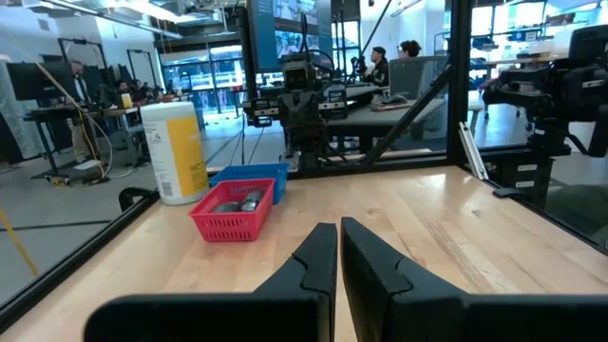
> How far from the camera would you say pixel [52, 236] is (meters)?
2.32m.
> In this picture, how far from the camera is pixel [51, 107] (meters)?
3.48m.
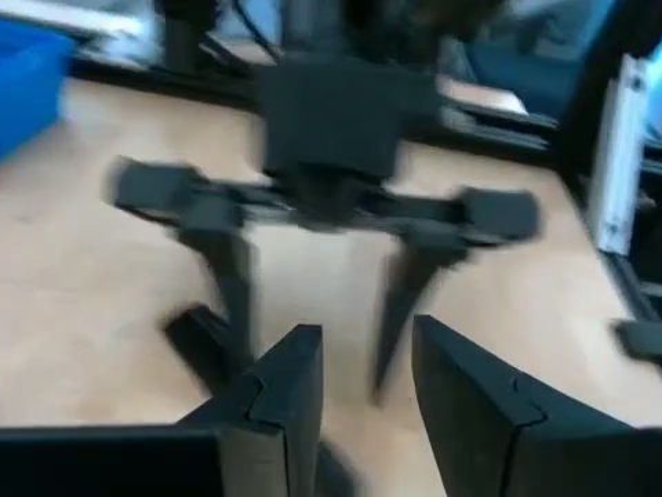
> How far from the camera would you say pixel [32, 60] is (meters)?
0.30m.
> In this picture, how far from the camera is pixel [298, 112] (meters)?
0.14m.
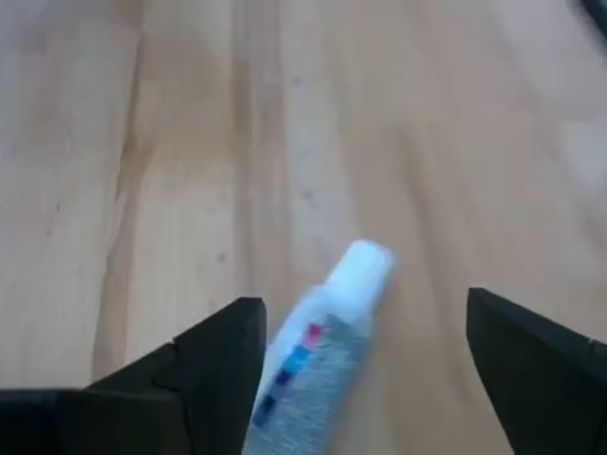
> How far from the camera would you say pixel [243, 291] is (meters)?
0.14m.
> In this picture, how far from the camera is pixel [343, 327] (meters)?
0.12m.
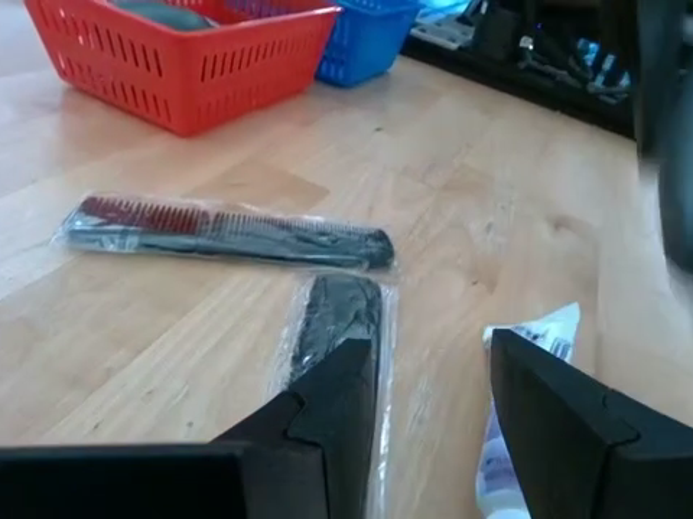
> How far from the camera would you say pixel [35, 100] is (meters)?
0.26m.
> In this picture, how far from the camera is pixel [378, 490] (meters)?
0.12m.
